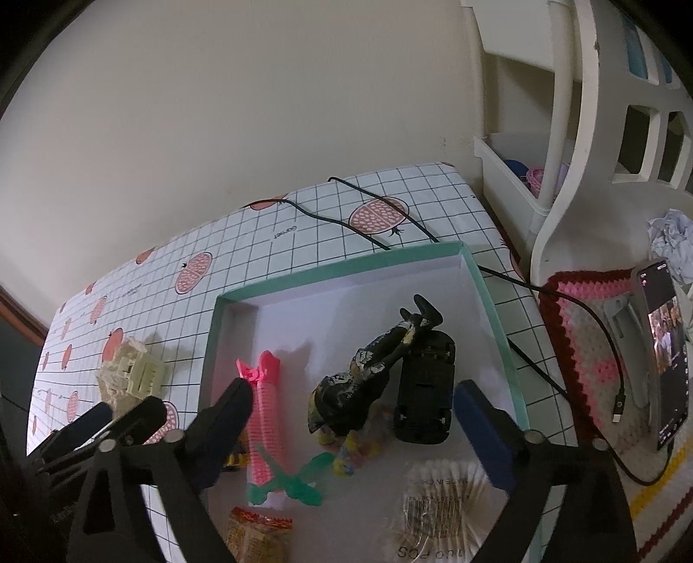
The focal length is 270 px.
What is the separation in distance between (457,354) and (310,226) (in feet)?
0.734

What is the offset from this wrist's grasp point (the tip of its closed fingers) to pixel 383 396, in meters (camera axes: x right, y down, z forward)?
(0.022, 0.028, 0.051)

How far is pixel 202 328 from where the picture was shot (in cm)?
26.6

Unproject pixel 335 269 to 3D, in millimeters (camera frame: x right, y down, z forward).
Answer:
(-14, -31, 225)

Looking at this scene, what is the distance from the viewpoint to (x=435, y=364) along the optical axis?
161mm

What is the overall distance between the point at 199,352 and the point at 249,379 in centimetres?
10.2

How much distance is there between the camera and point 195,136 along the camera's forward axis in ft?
1.040

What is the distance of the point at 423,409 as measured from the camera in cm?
14.7

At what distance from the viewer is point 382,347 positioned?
156 millimetres

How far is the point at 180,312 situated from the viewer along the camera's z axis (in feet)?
0.949

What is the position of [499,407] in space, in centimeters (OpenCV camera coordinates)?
(10.3, 7.1, 15.6)

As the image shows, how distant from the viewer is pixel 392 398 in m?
0.178

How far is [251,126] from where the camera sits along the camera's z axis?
1.073 ft

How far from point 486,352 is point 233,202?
47.4cm

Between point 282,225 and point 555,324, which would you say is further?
point 282,225

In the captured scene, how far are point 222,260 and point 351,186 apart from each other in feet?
0.654

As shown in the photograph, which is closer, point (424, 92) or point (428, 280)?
point (428, 280)

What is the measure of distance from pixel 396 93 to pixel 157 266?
18.91 inches

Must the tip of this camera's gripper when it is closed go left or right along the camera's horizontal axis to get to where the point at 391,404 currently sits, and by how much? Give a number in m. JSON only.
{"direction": "right", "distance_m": 0.026}

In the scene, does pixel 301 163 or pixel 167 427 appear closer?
pixel 167 427

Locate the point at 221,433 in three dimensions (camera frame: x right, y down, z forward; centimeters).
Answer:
(-4.4, 4.3, 7.4)

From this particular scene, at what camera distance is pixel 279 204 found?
0.356m

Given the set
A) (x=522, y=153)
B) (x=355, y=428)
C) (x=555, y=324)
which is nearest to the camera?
(x=355, y=428)

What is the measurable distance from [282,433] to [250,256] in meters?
0.215

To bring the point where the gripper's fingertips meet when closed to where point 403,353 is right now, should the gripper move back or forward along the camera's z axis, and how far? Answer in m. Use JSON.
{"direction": "forward", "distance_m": 0.021}

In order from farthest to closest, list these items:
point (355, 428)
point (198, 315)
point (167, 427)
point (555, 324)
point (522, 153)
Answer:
point (522, 153), point (198, 315), point (167, 427), point (555, 324), point (355, 428)

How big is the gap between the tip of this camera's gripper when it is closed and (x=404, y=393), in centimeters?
4.4
